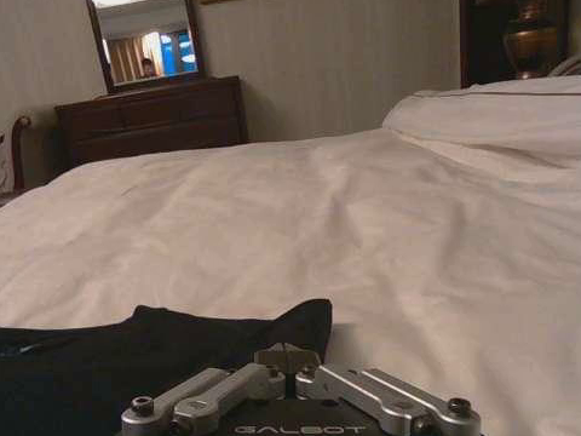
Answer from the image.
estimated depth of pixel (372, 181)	0.7 meters
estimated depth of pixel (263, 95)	3.2 meters
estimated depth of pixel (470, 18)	3.1 meters
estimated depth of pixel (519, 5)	2.1 meters
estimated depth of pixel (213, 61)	3.2 meters
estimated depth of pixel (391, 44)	3.2 meters
